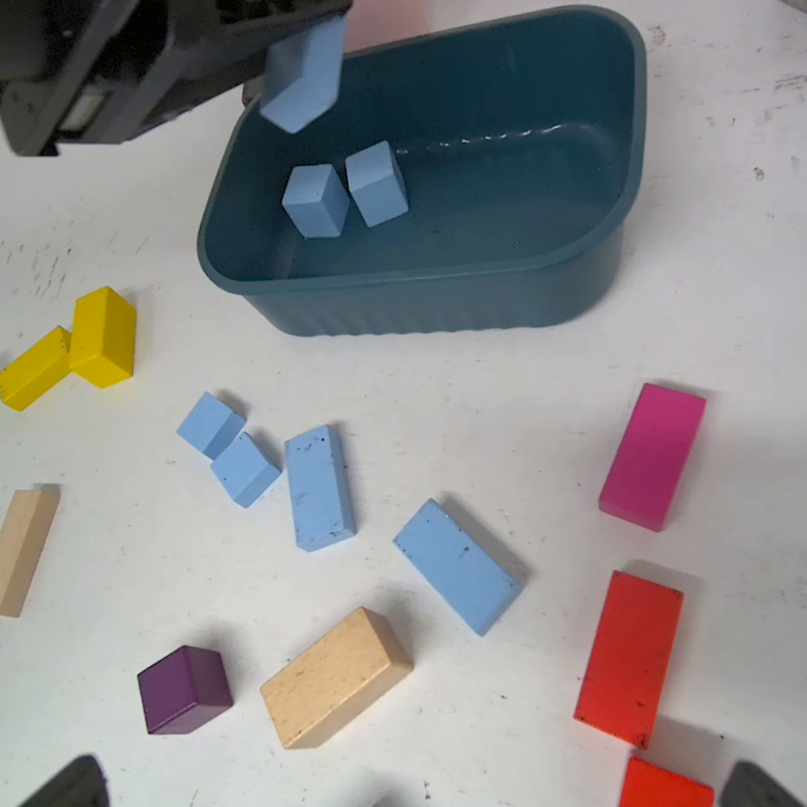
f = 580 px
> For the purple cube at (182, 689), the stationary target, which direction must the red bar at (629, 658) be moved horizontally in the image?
left
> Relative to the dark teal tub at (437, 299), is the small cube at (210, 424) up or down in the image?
down
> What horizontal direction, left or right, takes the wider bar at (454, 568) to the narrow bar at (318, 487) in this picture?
left
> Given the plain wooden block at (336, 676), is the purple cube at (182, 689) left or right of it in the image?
left
